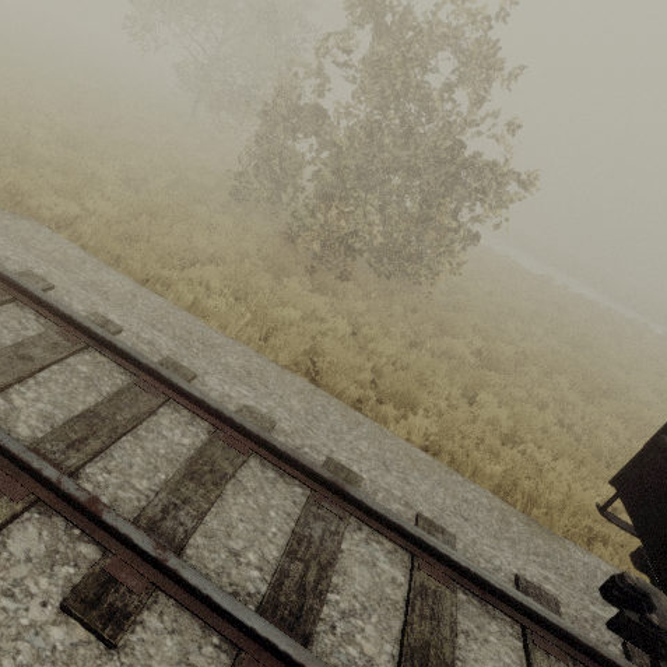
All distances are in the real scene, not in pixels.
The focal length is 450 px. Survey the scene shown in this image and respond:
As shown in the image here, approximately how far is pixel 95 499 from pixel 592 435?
951 centimetres

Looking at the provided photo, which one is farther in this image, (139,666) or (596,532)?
(596,532)

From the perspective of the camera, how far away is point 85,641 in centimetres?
257

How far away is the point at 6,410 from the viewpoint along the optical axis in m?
3.47

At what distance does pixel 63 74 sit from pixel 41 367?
806 inches

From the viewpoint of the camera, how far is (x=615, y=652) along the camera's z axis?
4.52 m

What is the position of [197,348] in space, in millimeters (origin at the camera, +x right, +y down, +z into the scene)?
(-1770, 189, 5663)

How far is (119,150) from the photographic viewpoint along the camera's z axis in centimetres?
1234

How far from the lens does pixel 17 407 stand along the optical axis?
139 inches

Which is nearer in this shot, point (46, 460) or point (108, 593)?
point (108, 593)

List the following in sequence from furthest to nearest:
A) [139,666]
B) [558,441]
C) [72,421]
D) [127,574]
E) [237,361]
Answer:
1. [558,441]
2. [237,361]
3. [72,421]
4. [127,574]
5. [139,666]

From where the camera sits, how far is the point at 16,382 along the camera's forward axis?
12.1ft

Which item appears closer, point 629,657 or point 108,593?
point 108,593

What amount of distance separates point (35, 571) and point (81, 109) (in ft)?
52.3

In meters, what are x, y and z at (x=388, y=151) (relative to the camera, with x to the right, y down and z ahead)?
(1.30, -4.49, 10.88)

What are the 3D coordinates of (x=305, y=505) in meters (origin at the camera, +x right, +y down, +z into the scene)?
(-0.27, 1.52, 4.10)

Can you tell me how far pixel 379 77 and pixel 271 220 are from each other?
4.90 meters

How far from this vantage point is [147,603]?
9.44 feet

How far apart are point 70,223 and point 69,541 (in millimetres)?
6634

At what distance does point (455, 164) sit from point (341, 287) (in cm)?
364

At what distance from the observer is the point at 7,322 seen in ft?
14.0

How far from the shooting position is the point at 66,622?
258 centimetres

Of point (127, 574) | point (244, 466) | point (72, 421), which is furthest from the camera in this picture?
point (244, 466)
